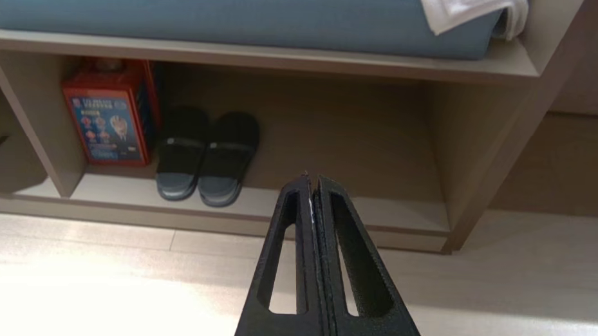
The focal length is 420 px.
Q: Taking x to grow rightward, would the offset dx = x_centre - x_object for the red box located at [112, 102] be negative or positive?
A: positive
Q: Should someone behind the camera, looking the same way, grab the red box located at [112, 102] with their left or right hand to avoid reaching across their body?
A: left
